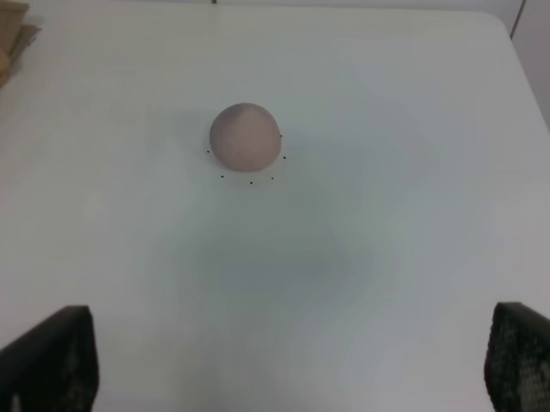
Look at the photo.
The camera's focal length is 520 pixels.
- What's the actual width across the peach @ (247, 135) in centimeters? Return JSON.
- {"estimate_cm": 6.6}
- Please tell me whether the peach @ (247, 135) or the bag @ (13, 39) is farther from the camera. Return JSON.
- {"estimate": "bag"}
